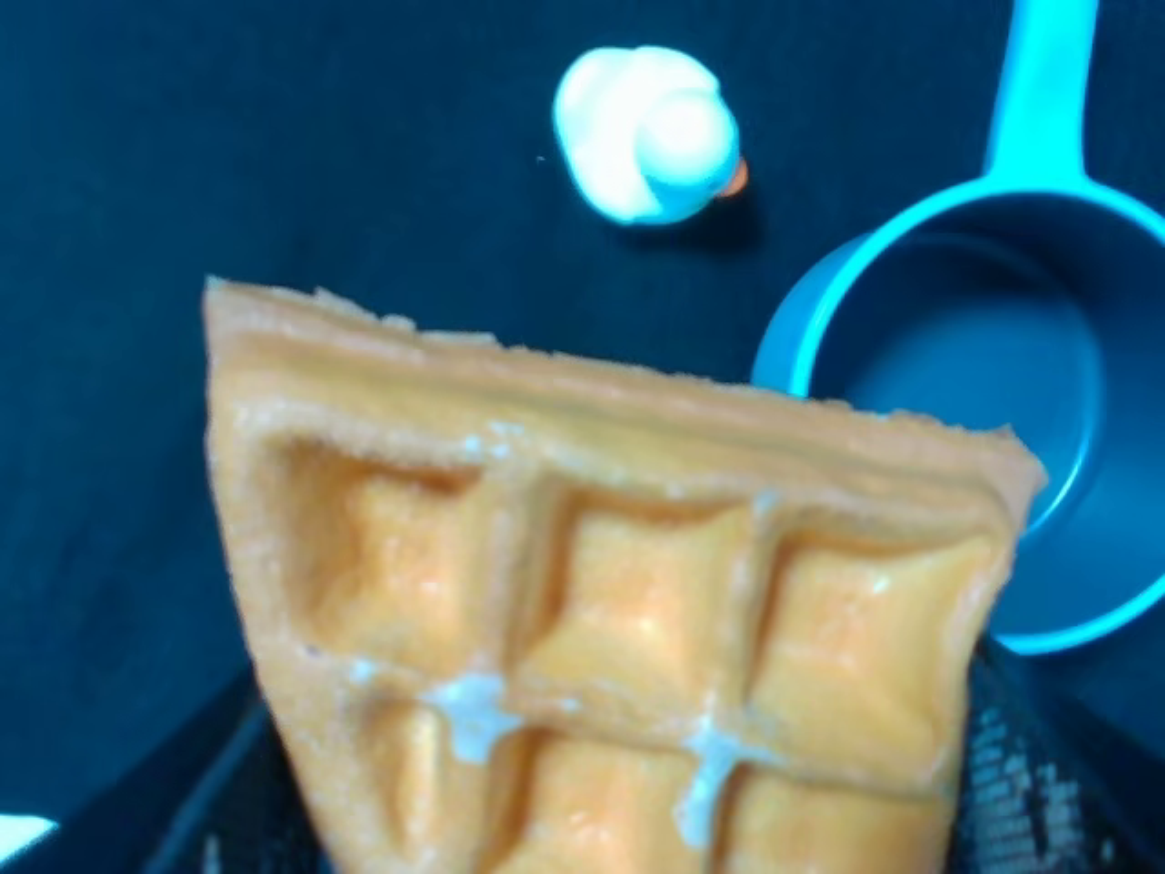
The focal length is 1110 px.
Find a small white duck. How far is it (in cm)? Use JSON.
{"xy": [647, 133], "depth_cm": 28.1}
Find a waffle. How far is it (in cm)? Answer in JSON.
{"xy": [601, 603], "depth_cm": 10.0}
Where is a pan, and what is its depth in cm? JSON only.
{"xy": [983, 355], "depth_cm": 32.2}
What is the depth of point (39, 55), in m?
0.297
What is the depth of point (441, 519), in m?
0.097
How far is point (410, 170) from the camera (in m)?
0.307
